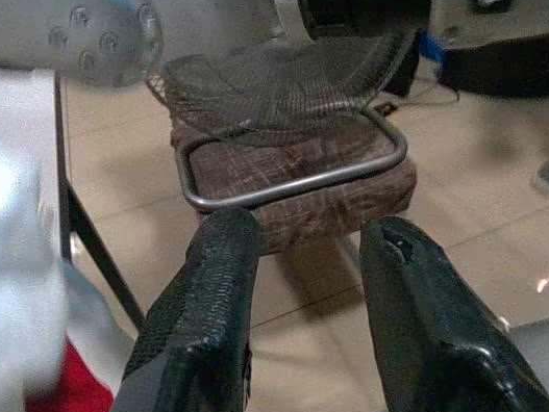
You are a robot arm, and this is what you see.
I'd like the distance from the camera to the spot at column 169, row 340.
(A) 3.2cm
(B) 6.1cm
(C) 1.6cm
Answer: B
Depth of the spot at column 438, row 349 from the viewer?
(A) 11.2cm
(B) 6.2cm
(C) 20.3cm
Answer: B
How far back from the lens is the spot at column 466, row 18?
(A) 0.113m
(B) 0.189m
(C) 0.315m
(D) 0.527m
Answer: A
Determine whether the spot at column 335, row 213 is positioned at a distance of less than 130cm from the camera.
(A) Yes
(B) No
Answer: A
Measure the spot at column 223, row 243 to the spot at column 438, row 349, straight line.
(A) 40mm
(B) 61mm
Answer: A
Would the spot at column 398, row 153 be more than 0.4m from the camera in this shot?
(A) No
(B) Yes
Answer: B
